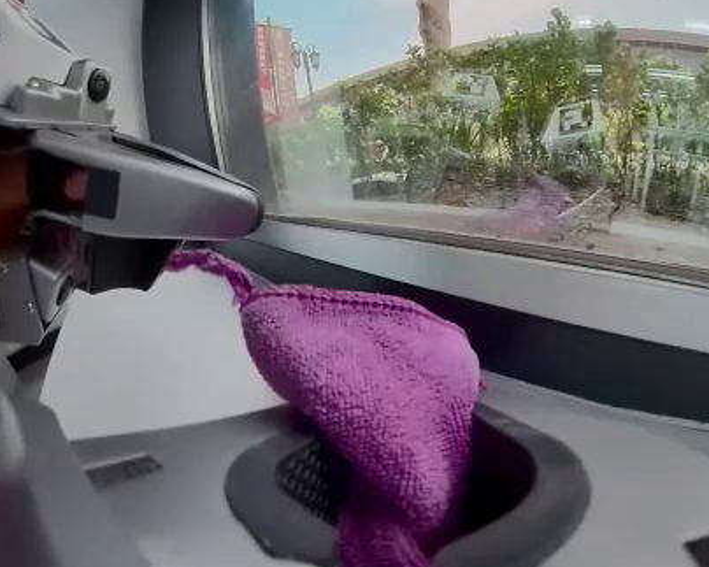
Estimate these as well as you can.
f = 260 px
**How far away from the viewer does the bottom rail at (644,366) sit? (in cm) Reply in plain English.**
7.8 cm from the camera.

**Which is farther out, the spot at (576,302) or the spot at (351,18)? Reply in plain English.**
It's the spot at (351,18).

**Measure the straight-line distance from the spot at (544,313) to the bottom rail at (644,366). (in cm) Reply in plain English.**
Roughly 5.8 cm in a straight line.

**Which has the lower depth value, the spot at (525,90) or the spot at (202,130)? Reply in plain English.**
I'd say the spot at (525,90).

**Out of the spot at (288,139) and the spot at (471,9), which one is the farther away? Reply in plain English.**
The spot at (288,139) is the more distant one.

